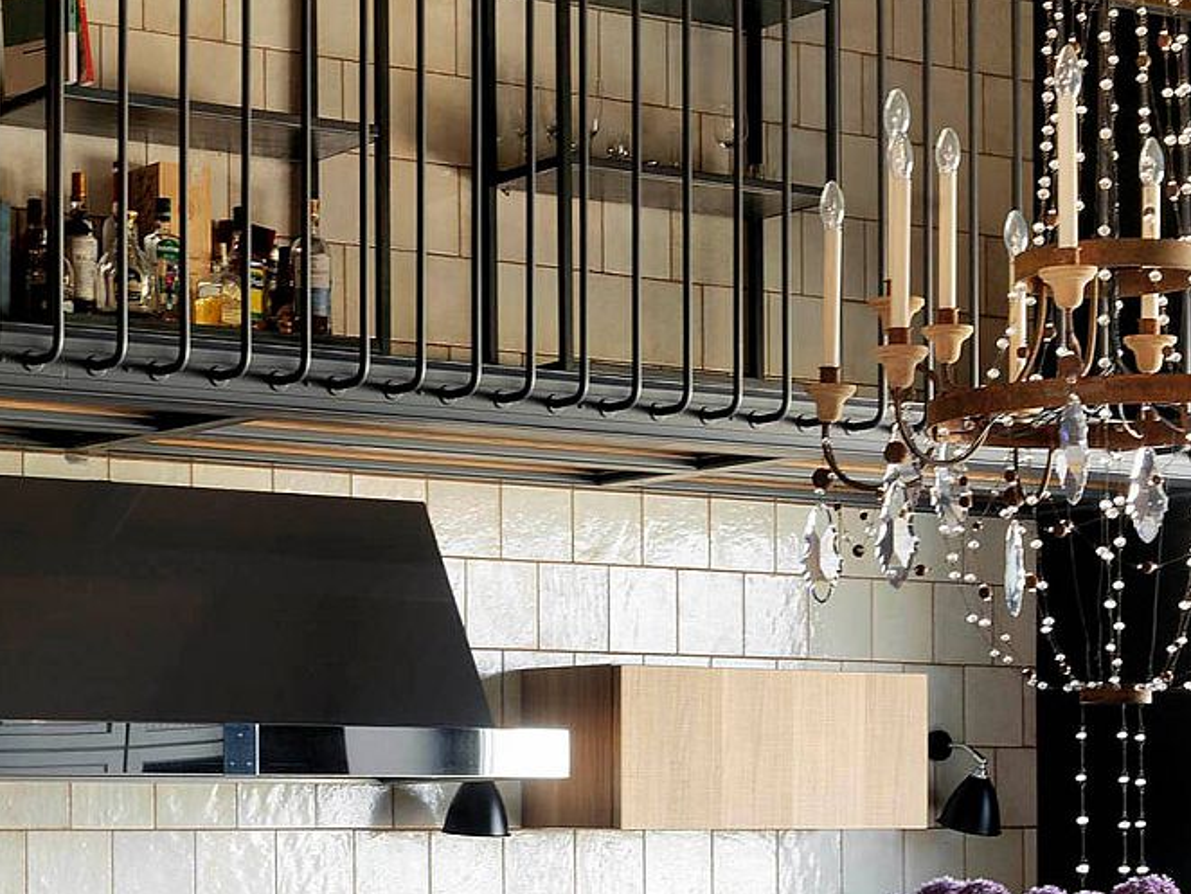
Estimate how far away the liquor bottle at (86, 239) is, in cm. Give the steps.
Edge pixels: (85, 173), (84, 309)
True size ≈ 29.7 cm
Size in pixels = √((85 − 84)² + (309 − 173)²) = 136 px
Focal length ≈ 3110 px
Depth = focal length × true size ÷ size in pixels = 3110 × 29.7 ÷ 136 = 679.2 cm
